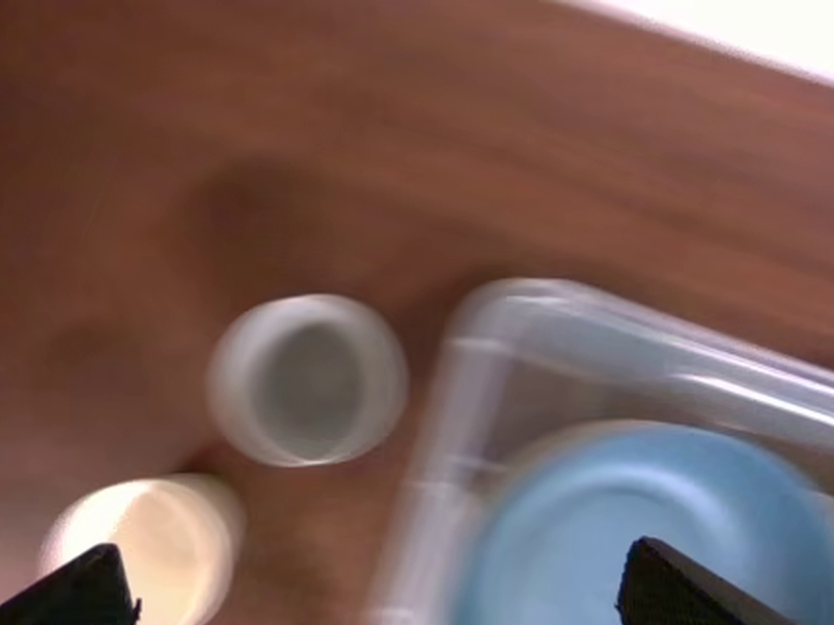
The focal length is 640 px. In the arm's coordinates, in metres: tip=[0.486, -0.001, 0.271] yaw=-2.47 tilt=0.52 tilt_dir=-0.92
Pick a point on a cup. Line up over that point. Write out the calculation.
Cup: pixel (172, 516)
Spot straight below the gripper: (375, 440)
Gap right in the image ≈ -0.109 m
Gap up in the image ≈ -0.040 m
Image right, in the arm's axes = (cos(yaw), sin(yaw)) = (cos(-2.47), sin(-2.47)) = (-0.783, -0.622)
Image up, in the arm's axes = (-sin(yaw), cos(yaw)) = (0.622, -0.783)
Move = gap right × image right + gap up × image up = -0.109 × (-0.783, -0.622) + (-0.040) × (0.622, -0.783) = (0.060, 0.099) m
New position = tip + move = (0.486, -0.001) + (0.060, 0.099) = (0.546, 0.098) m
Distance to move = √(0.060² + 0.099²) = 0.116 m
Already lined up (within 0.02 m)? 0.116 ≥ 0.02, so no
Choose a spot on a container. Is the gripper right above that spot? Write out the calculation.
Container: pixel (566, 359)
Spot straight below the gripper: (375, 440)
Gap right in the image ≈ 0.112 m
Gap up in the image ≈ 0.050 m
Image right, in the arm's axes = (cos(yaw), sin(yaw)) = (cos(-2.47), sin(-2.47)) = (-0.783, -0.622)
Image up, in the arm's axes = (-sin(yaw), cos(yaw)) = (0.622, -0.783)
Move = gap right × image right + gap up × image up = 0.112 × (-0.783, -0.622) + 0.050 × (0.622, -0.783) = (-0.057, -0.109) m
New position = tip + move = (0.486, -0.001) + (-0.057, -0.109) = (0.429, -0.110) m
Distance to move = √((-0.057)² + (-0.109)²) = 0.123 m
Lined up (within 0.02 m)? 0.123 ≥ 0.02, so no
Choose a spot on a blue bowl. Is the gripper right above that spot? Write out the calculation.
Blue bowl: pixel (679, 485)
Spot straight below the gripper: (375, 440)
Gap right in the image ≈ 0.160 m
Gap up in the image ≈ -0.019 m
Image right, in the arm's axes = (cos(yaw), sin(yaw)) = (cos(-2.47), sin(-2.47)) = (-0.783, -0.622)
Image up, in the arm's axes = (-sin(yaw), cos(yaw)) = (0.622, -0.783)
Move = gap right × image right + gap up × image up = 0.160 × (-0.783, -0.622) + (-0.019) × (0.622, -0.783) = (-0.137, -0.085) m
New position = tip + move = (0.486, -0.001) + (-0.137, -0.085) = (0.349, -0.086) m
Distance to move = √((-0.137)² + (-0.085)²) = 0.161 m
Lined up (within 0.02 m)? 0.161 ≥ 0.02, so no
